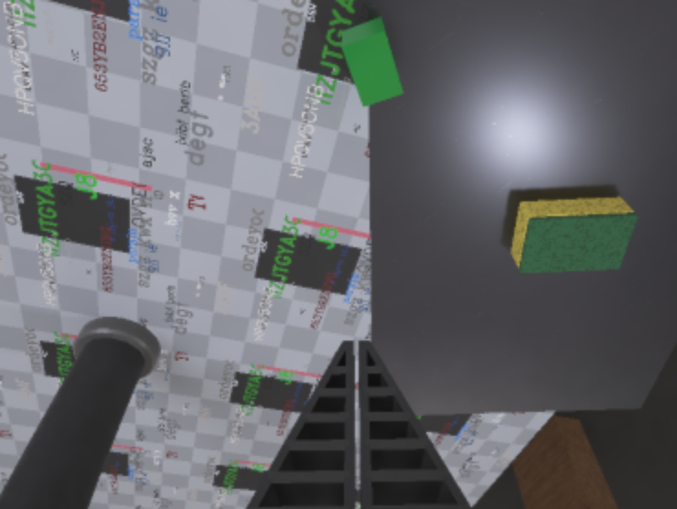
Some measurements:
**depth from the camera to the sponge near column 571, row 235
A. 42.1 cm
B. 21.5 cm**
A

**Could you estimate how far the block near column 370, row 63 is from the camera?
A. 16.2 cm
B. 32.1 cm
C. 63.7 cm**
B

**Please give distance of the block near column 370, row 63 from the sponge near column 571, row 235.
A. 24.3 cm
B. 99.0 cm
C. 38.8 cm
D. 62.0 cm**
A

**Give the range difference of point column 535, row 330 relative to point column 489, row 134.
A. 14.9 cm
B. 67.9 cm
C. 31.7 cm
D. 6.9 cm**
A

